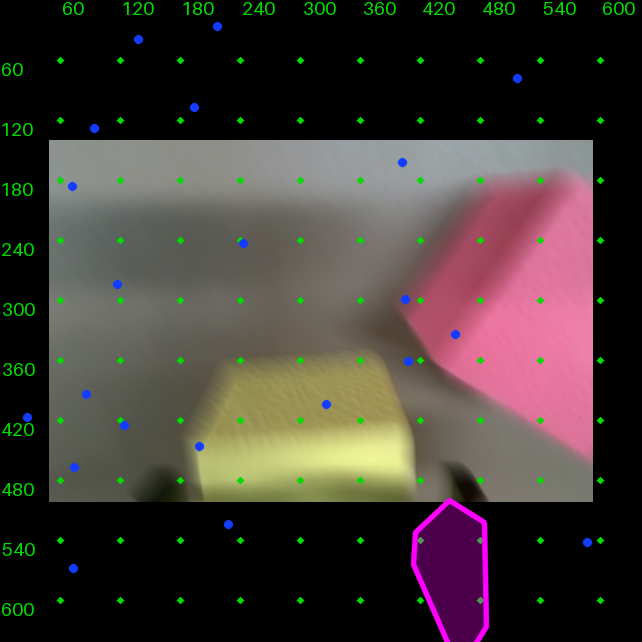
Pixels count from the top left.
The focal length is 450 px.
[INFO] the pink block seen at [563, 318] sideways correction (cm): right 6.6
